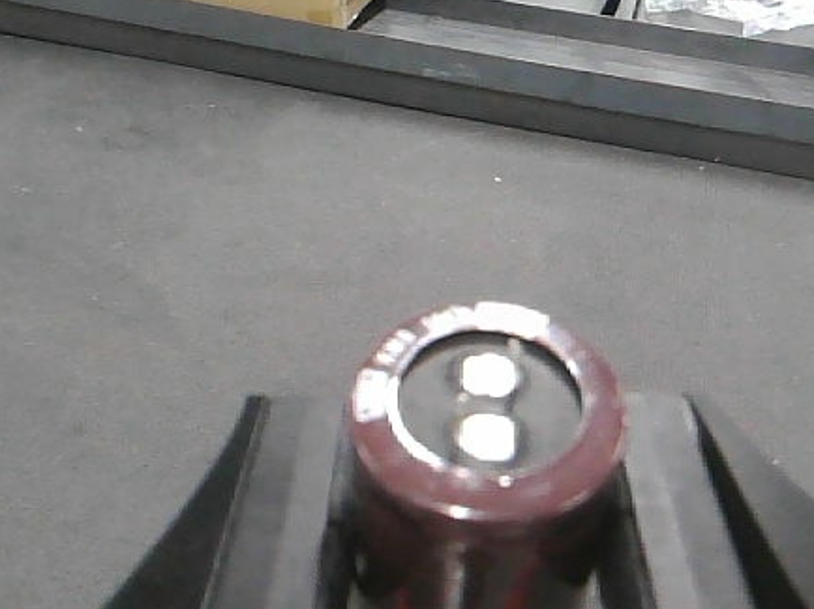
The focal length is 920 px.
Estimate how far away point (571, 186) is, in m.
0.892
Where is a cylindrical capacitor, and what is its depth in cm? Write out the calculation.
Location: (484, 415)
Edge pixels: (353, 496), (606, 496)
Apparent span = 606 - 353 = 253 px
Real span ≈ 2.5 cm
Depth = focal length * real span / apparent span = 920 * 2.5 / 253 = 9.1 cm
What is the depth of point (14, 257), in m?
0.708
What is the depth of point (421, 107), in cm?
100.6
